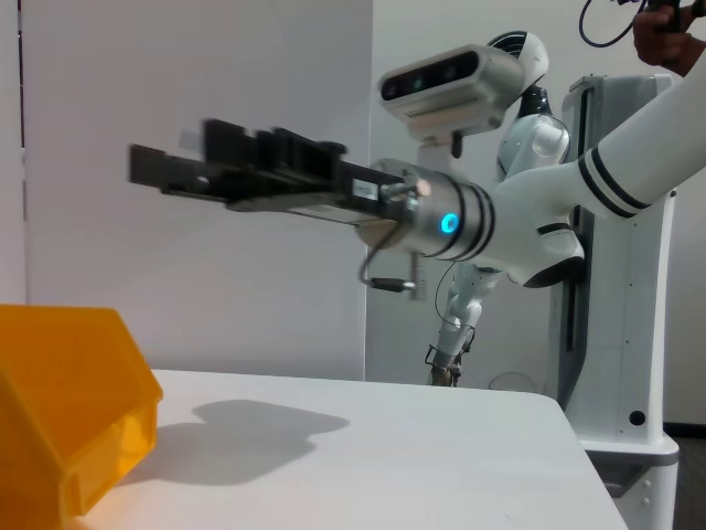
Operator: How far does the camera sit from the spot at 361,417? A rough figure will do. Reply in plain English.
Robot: The spot at 361,417 appears at a camera distance of 61 centimetres.
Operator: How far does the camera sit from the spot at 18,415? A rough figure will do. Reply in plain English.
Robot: The spot at 18,415 appears at a camera distance of 35 centimetres.
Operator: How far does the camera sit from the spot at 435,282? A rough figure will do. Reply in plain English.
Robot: The spot at 435,282 appears at a camera distance of 278 centimetres.
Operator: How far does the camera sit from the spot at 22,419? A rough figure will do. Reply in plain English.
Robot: The spot at 22,419 appears at a camera distance of 35 centimetres.
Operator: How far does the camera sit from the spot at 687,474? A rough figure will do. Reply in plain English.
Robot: The spot at 687,474 appears at a camera distance of 246 centimetres.
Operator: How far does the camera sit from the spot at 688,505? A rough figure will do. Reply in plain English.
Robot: The spot at 688,505 appears at a camera distance of 221 centimetres.
